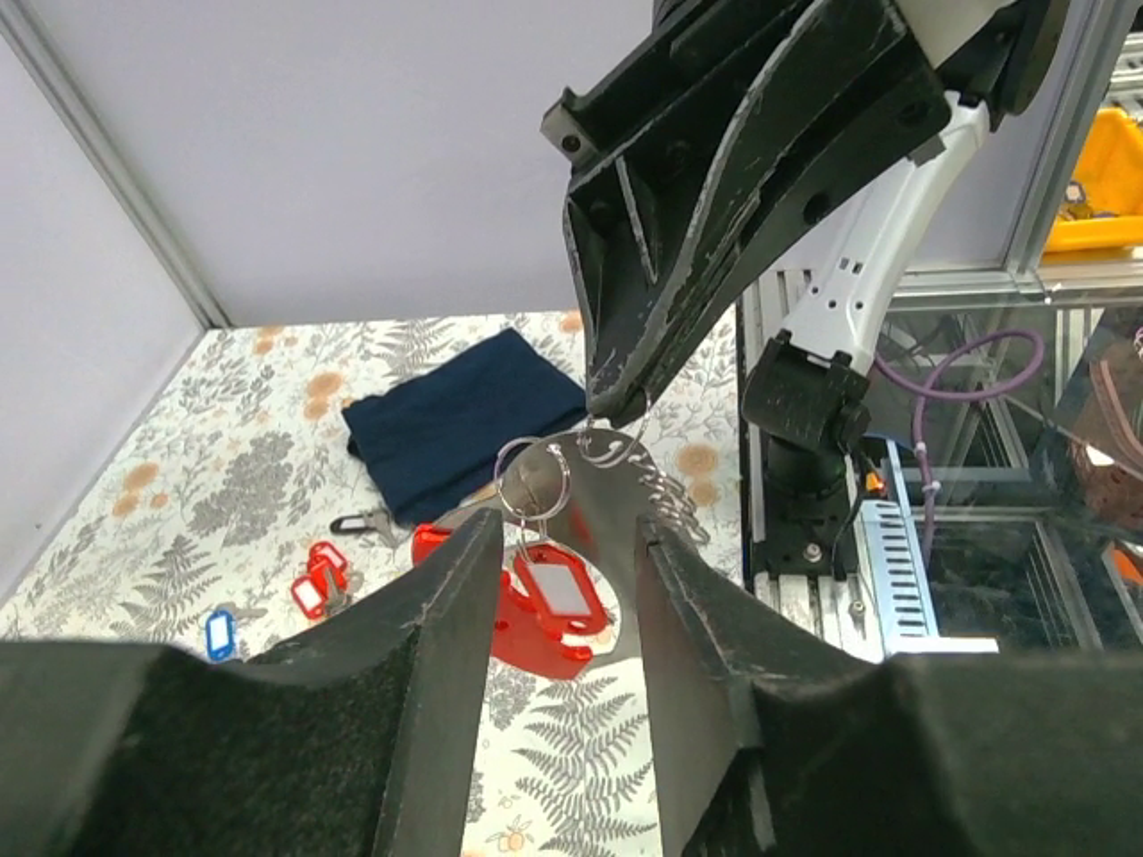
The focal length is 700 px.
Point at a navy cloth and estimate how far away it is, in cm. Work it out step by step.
Position in the image: (425, 438)
Edges: (372, 476), (547, 362)
Apparent size = √((547 − 372)² + (476 − 362)²) = 209 px
True size ≈ 21.5 cm
Distance from the camera = focal length × true size / apparent size = 700 × 21.5 / 209 = 72.0 cm
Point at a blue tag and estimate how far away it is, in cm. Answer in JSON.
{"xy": [220, 625], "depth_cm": 61.0}
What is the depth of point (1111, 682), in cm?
3.4
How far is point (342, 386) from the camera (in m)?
0.81
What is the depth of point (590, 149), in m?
0.21
